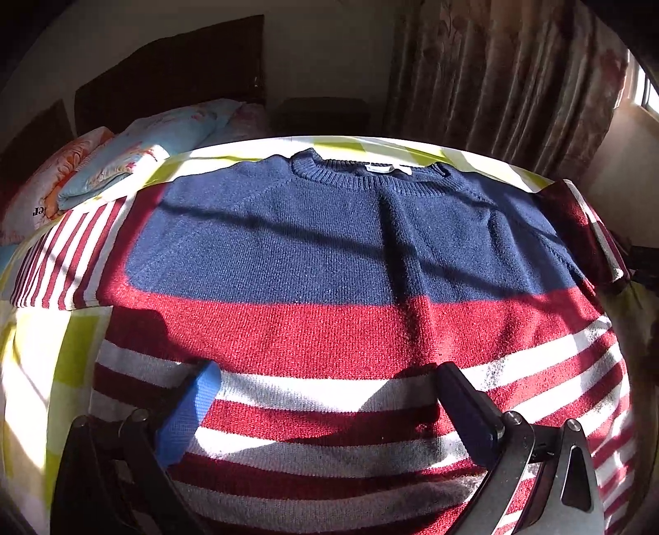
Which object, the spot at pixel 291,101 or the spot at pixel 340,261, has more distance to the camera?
spot at pixel 291,101
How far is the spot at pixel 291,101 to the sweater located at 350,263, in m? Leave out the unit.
1.474
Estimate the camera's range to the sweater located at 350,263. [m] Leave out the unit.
0.147
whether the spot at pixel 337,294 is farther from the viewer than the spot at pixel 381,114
No.
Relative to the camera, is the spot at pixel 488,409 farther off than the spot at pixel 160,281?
No.
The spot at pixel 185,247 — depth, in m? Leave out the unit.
0.153
